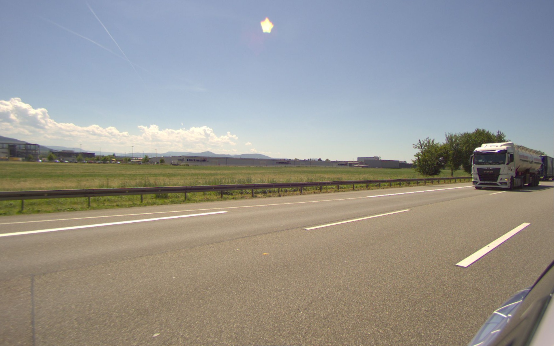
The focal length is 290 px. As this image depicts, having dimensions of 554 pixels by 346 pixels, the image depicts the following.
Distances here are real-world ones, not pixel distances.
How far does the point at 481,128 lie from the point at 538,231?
69.0 m

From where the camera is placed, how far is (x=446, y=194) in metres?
17.1

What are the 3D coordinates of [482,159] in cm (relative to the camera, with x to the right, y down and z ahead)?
(1739, -84, 2385)

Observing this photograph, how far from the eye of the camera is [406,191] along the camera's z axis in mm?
19130

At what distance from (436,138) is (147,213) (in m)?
46.8

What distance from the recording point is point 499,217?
8.89m

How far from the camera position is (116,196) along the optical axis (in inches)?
565

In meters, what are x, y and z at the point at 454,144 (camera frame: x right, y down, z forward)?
(34.15, -4.67, 54.17)

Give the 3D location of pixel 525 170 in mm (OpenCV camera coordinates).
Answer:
(23350, 98, 26528)

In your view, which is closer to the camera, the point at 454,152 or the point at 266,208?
the point at 266,208

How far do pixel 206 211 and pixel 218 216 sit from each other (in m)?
1.23

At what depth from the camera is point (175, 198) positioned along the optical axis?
522 inches

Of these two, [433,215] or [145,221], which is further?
[433,215]

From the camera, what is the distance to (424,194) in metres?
16.9

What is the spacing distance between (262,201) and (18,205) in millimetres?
9831

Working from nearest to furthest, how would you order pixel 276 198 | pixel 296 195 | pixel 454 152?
pixel 276 198 → pixel 296 195 → pixel 454 152

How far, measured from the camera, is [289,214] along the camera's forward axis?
30.6ft

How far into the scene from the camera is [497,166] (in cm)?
2283

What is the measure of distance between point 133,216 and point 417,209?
32.2ft

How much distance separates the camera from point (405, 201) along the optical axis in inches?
520

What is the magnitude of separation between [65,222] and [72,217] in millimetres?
755

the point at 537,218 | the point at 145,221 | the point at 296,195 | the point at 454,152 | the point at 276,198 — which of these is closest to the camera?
the point at 145,221

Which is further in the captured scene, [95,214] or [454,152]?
[454,152]
